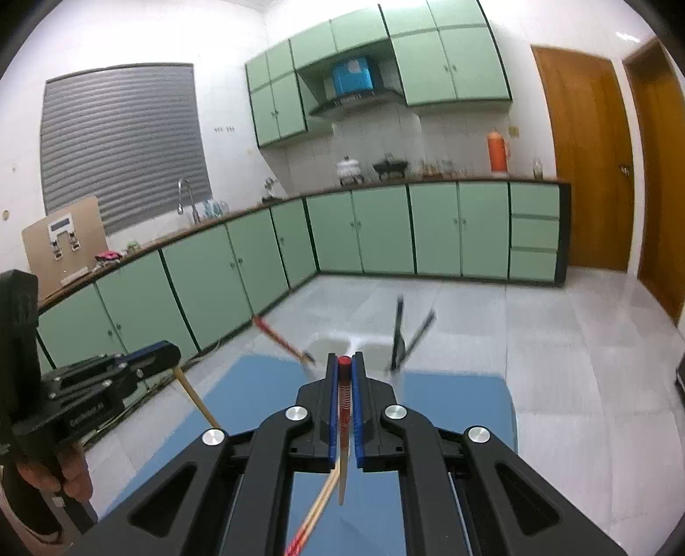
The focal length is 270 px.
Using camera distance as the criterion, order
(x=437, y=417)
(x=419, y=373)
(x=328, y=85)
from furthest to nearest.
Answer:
(x=328, y=85), (x=419, y=373), (x=437, y=417)

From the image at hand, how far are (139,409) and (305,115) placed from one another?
255.4 centimetres

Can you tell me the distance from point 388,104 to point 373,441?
8.377 ft

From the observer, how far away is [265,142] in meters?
2.377

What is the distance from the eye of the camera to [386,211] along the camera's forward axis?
6.564 feet

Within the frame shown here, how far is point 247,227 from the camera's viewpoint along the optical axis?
1787 millimetres

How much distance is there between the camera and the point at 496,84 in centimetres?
125.8

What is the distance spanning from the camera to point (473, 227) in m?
1.706

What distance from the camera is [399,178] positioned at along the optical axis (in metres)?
2.074

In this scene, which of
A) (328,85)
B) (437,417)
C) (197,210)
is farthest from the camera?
(328,85)

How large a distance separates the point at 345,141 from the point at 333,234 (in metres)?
1.007

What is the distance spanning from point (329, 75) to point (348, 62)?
380 mm

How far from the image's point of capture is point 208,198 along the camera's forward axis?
2032mm

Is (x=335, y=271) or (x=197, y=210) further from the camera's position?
(x=335, y=271)

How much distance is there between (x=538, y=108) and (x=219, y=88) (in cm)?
285.0

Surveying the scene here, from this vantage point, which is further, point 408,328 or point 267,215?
point 267,215

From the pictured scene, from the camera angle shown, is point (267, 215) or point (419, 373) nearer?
point (419, 373)

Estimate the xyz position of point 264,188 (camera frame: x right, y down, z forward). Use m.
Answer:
(-0.792, -0.920, 2.578)

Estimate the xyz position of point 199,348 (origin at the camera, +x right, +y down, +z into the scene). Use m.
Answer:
(-0.893, 0.433, 1.475)

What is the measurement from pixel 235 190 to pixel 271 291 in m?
1.055

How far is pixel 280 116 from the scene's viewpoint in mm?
2180

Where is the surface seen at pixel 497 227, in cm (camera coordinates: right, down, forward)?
(106.1, -35.8, 160.9)

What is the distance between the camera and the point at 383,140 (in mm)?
2270
